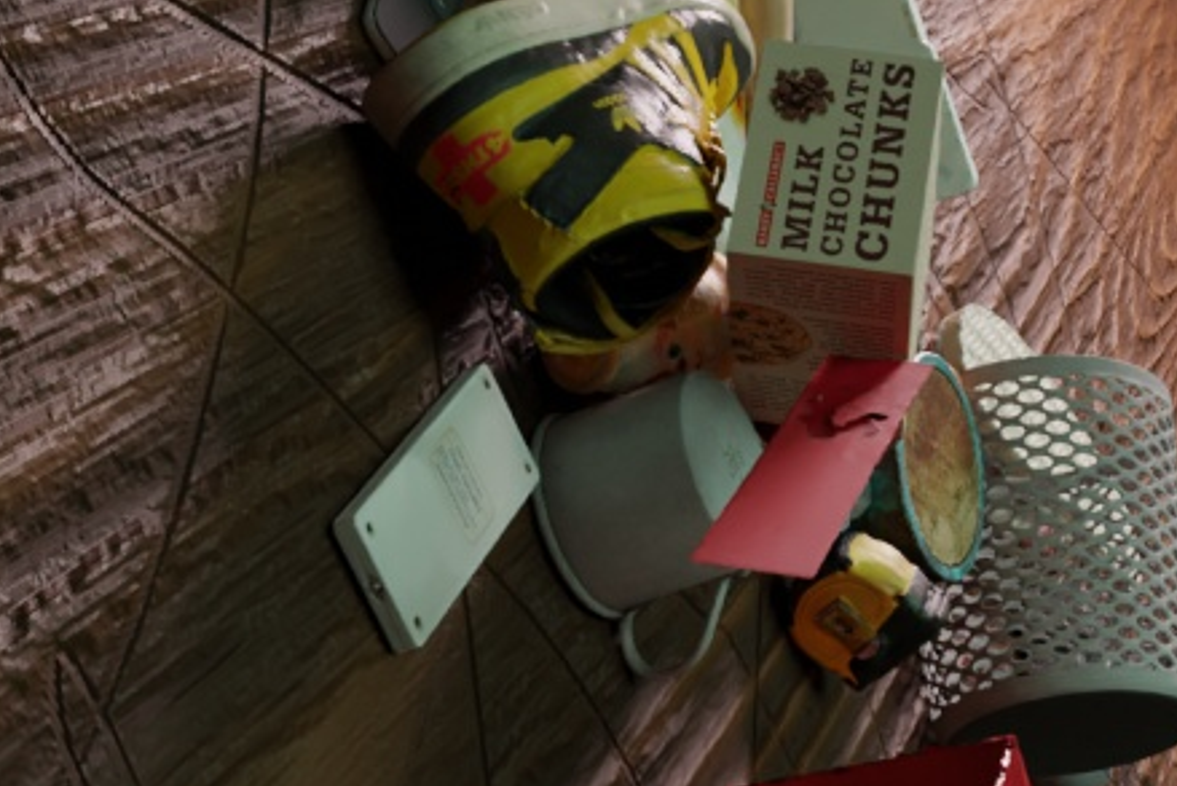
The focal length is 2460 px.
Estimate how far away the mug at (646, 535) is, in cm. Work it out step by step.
Edges: (652, 384), (650, 677)
Actual size ≈ 11.5 cm
Size in pixels = √((652 − 650)² + (677 − 384)²) = 293 px
Distance from the camera = focal length × actual size ÷ size in pixels = 2460 × 11.5 ÷ 293 = 96.6 cm
